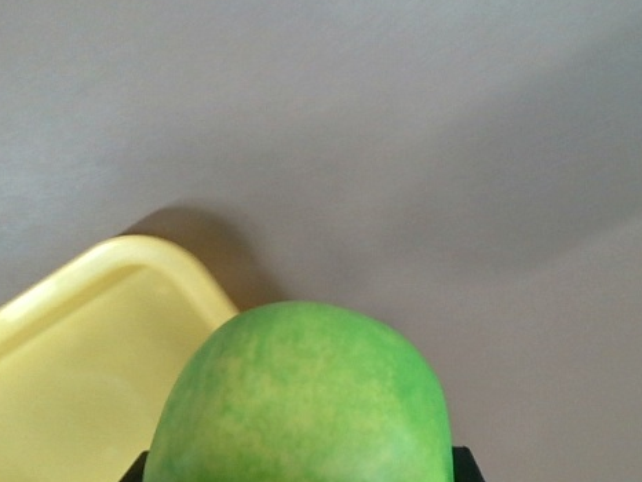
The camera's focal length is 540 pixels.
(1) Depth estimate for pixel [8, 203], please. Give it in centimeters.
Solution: 27.3 cm
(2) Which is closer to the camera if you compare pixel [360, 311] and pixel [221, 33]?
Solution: pixel [221, 33]
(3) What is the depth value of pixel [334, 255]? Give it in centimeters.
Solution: 27.8 cm
